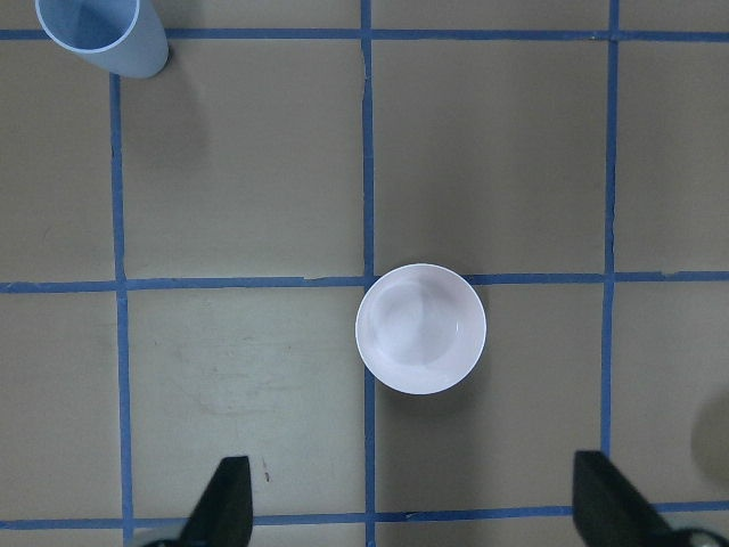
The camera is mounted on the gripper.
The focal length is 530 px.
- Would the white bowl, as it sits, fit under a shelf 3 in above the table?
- yes
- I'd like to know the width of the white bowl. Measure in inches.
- about 4.7 in
